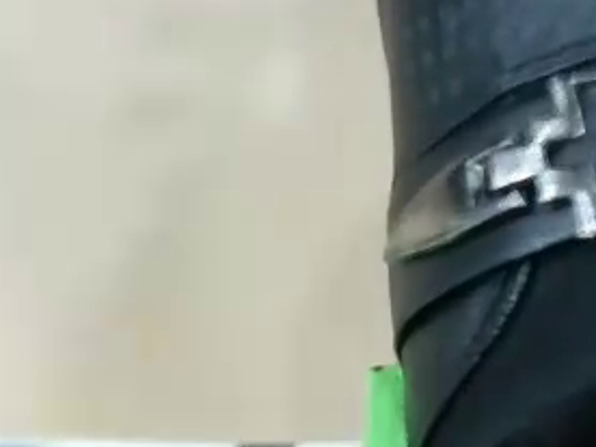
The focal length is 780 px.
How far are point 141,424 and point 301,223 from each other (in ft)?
0.42

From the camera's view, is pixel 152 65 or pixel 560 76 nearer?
pixel 560 76

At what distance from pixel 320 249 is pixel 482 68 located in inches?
9.65

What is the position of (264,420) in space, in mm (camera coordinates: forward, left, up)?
(372, 18, -95)

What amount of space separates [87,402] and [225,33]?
18.6 cm

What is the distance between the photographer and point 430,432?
107mm

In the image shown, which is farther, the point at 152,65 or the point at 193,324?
the point at 193,324

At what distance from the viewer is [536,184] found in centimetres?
10.2

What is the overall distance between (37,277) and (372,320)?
15.9cm

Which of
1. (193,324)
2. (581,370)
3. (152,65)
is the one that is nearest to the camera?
(581,370)

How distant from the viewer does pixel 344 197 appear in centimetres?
35.1

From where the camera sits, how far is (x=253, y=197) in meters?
0.35

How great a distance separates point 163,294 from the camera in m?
0.36

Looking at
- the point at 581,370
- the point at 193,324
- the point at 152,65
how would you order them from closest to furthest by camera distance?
the point at 581,370
the point at 152,65
the point at 193,324

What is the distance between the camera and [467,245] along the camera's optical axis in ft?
0.35

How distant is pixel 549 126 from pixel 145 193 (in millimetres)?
265

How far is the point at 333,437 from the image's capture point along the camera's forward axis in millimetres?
375

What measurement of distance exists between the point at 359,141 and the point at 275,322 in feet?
0.30

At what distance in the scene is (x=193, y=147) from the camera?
13.55 inches

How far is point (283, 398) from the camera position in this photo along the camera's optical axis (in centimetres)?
37.0

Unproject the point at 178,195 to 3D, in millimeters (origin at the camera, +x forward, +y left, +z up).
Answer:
(348, 54, 13)

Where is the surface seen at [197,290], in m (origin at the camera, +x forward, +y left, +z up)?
(0.358, 0.047, -0.030)
